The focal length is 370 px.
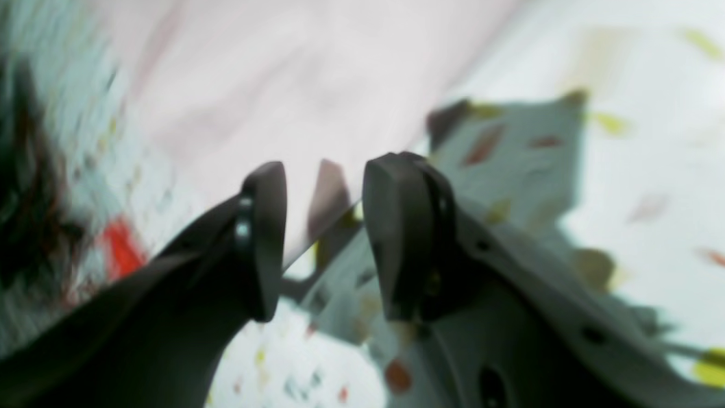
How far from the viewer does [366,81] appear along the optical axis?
131 millimetres

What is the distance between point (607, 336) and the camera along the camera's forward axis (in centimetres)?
5.8

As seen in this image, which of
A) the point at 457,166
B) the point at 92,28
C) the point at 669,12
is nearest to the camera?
the point at 669,12

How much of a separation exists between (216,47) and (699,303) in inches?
7.81

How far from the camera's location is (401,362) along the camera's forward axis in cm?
14.4

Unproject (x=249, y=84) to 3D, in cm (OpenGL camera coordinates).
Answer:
(-5.2, 5.4, -16.8)

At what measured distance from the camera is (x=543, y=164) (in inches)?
4.02

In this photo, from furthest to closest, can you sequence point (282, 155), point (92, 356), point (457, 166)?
point (282, 155), point (457, 166), point (92, 356)

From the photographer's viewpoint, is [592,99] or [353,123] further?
[353,123]

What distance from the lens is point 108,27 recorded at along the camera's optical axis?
241 millimetres

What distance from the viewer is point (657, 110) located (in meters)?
0.086

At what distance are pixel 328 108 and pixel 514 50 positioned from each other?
0.223ft

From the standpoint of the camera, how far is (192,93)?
197 millimetres

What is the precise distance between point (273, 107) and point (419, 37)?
73 millimetres

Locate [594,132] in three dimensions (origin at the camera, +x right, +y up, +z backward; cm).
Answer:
(5.6, 1.7, -9.4)

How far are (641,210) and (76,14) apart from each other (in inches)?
14.35

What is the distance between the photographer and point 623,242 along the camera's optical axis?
9.4cm

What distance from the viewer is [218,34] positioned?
0.174 metres

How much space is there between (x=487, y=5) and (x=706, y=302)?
8.9 centimetres

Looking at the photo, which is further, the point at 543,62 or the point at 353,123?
the point at 353,123

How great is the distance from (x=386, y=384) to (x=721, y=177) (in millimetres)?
125

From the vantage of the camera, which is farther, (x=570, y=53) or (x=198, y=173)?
(x=198, y=173)

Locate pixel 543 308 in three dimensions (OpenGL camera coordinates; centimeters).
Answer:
(3.0, -1.7, -6.3)
